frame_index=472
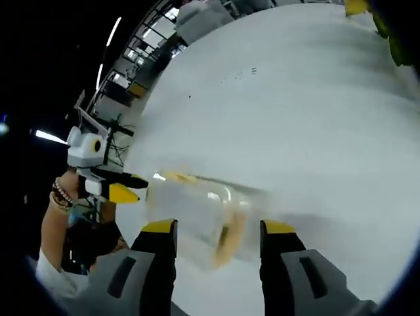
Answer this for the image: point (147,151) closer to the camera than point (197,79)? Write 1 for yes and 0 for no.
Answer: 0
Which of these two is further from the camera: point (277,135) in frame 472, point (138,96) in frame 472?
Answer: point (138,96) in frame 472
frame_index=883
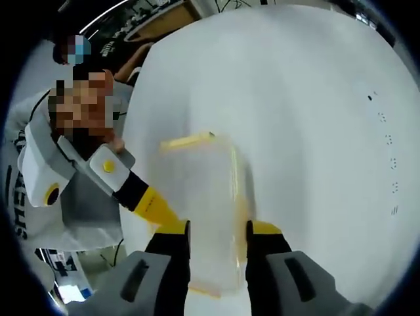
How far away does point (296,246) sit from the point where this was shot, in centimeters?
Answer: 14.0 centimeters
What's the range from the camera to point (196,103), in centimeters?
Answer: 24.0 centimeters
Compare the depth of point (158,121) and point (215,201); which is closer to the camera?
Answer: point (215,201)
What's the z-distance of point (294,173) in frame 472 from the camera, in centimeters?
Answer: 16.3 centimeters
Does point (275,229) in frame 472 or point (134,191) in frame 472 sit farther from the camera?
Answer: point (134,191) in frame 472
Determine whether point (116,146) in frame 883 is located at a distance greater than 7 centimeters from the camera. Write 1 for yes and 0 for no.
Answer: 1
